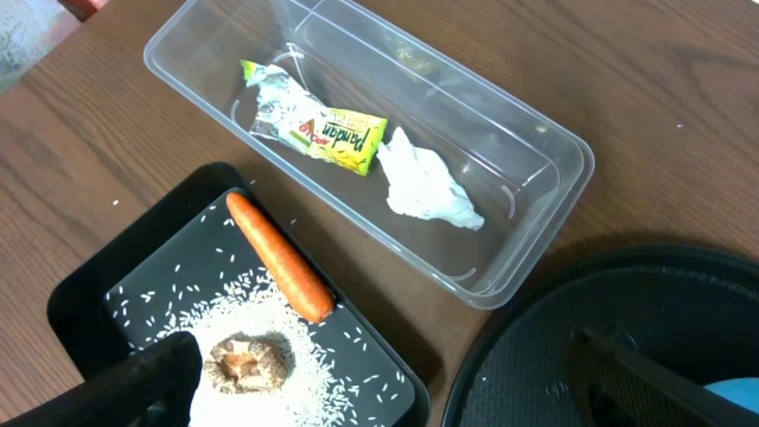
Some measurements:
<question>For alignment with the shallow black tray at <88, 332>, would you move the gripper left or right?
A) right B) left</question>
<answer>B) left</answer>
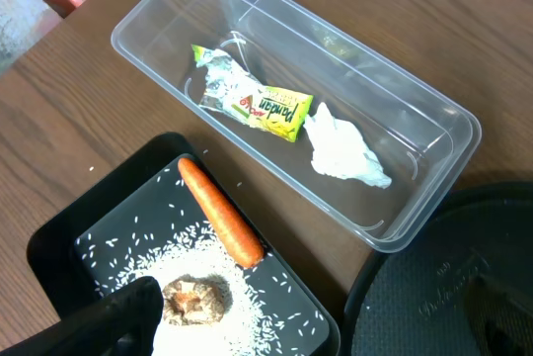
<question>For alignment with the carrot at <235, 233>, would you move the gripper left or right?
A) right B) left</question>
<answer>B) left</answer>
